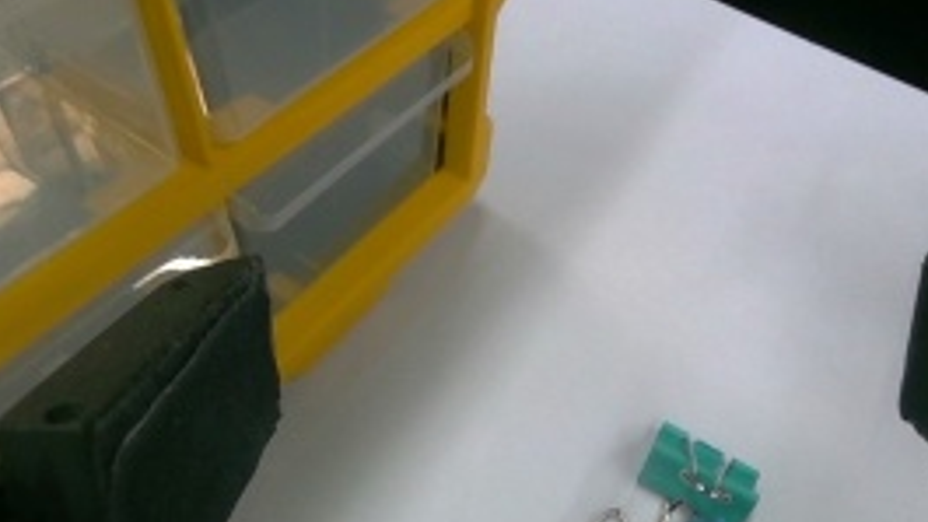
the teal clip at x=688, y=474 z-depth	283 millimetres
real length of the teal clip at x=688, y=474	41 millimetres
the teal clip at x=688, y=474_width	23 millimetres
